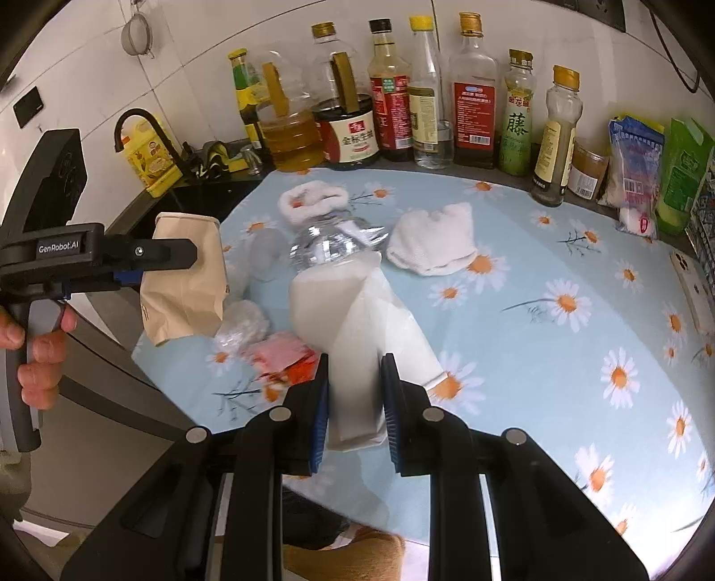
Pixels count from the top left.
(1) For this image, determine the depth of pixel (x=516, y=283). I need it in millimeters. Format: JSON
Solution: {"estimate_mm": 247}
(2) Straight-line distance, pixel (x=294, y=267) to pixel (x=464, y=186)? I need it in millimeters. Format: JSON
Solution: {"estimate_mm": 264}
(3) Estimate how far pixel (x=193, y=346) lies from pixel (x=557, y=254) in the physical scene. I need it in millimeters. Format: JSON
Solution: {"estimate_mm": 438}
